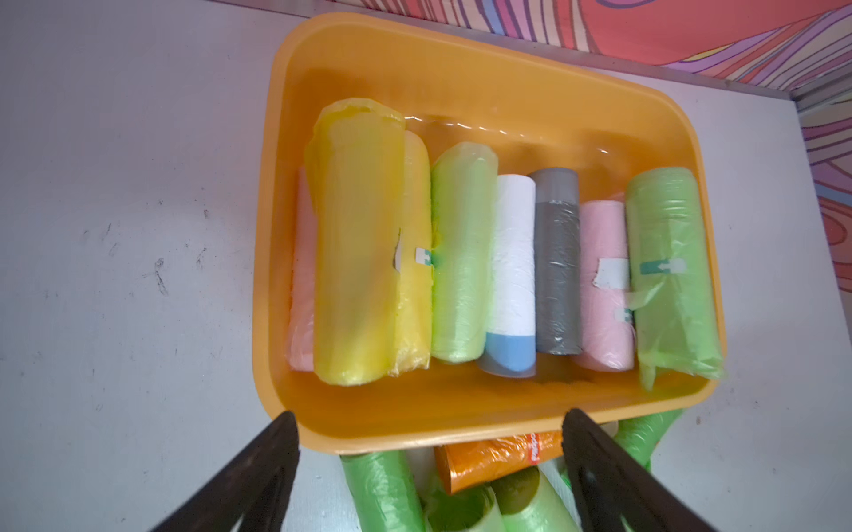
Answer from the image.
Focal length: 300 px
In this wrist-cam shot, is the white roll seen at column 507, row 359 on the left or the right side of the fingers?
right
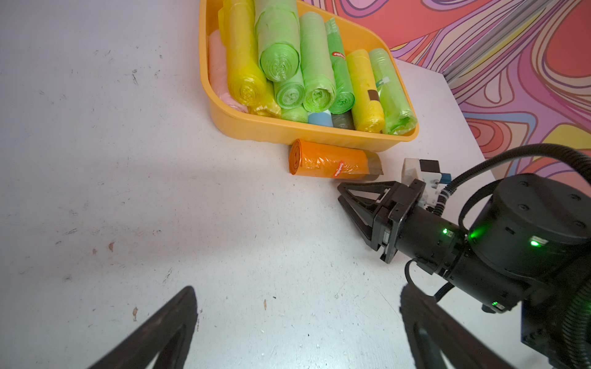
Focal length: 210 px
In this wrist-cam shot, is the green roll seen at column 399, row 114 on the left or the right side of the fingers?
right
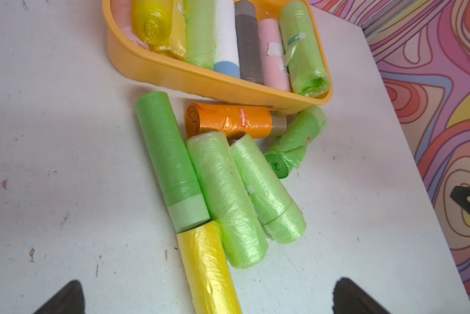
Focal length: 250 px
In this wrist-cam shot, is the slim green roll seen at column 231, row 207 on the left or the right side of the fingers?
right
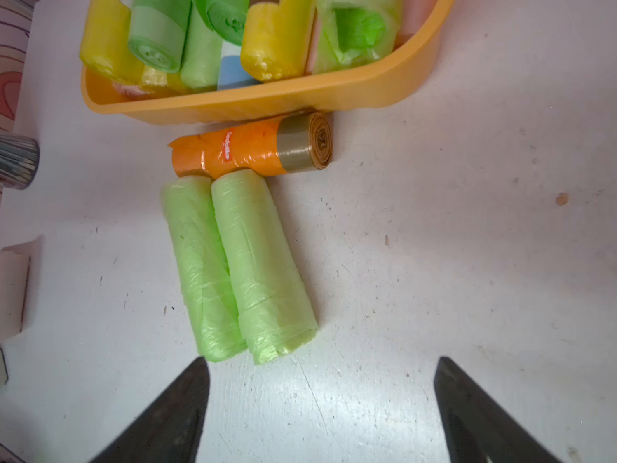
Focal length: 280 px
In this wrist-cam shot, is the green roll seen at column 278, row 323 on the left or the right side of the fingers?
left
